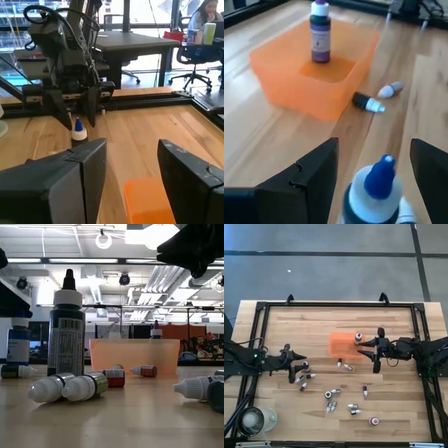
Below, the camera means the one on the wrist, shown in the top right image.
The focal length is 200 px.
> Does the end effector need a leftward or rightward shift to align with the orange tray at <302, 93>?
left
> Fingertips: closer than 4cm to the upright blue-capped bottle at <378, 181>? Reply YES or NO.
YES
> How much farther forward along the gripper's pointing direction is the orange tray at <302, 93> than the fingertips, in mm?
approx. 141mm
